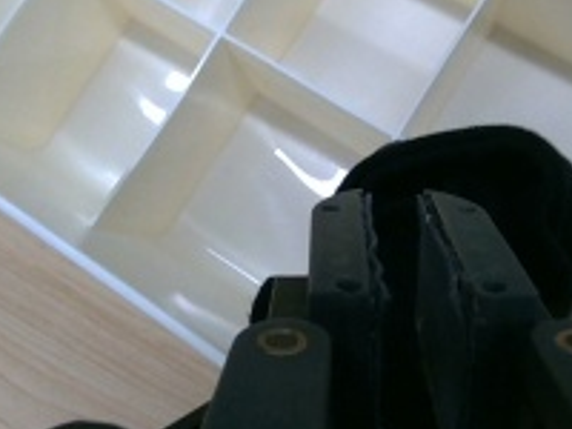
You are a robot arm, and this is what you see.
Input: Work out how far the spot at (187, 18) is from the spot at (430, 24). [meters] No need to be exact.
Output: 0.09 m
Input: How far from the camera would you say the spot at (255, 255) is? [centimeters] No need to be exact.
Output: 21 cm
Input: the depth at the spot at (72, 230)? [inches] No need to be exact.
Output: 6 in
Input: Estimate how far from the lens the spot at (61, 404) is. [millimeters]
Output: 220 mm
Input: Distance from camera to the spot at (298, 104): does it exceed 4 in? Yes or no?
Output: yes
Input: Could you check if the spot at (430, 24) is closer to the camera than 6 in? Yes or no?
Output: no
